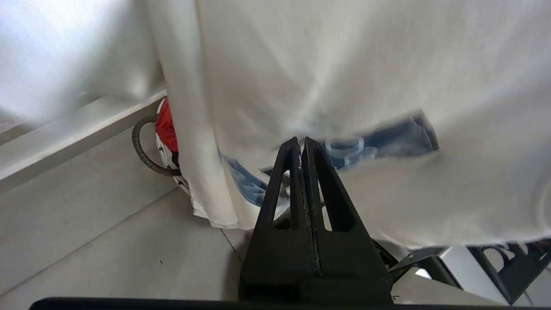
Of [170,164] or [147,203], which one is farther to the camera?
[147,203]

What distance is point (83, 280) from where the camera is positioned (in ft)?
2.499

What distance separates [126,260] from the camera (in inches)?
31.11

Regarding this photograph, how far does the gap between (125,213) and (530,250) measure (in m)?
0.959

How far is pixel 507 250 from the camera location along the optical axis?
1.657 ft

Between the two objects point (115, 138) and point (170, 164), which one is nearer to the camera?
point (170, 164)

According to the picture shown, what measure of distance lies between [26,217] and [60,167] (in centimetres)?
16.1

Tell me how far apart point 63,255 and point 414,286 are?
884 millimetres

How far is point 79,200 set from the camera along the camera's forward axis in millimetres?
817

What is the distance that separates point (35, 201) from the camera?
797 mm

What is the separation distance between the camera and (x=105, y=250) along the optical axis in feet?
2.594

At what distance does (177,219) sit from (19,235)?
42.6 centimetres

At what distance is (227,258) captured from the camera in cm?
82.1

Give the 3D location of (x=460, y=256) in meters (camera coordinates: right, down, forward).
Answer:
(0.310, 0.165, 0.470)

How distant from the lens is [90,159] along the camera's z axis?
84.4 cm

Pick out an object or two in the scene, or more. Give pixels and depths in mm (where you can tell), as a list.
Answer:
- garment (345, 77)
- laundry basket (169, 162): 583 mm

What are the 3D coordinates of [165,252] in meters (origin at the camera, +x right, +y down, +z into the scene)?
(-0.321, 0.272, 0.808)
